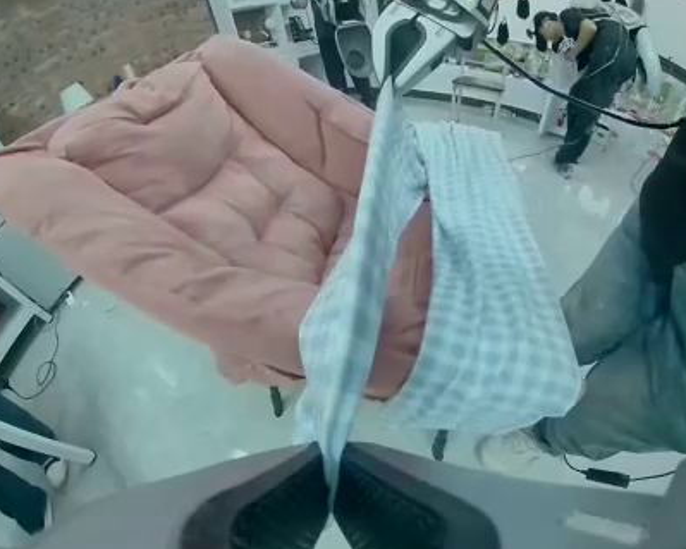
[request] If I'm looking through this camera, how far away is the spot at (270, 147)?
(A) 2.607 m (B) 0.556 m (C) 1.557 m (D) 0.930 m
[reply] B
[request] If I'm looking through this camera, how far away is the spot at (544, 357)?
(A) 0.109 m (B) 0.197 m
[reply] B
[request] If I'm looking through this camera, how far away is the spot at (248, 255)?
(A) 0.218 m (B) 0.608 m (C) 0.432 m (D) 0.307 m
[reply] C
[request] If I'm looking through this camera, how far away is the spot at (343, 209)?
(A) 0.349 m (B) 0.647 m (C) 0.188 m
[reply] B
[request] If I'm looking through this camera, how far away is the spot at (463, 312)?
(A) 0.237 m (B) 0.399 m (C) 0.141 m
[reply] A
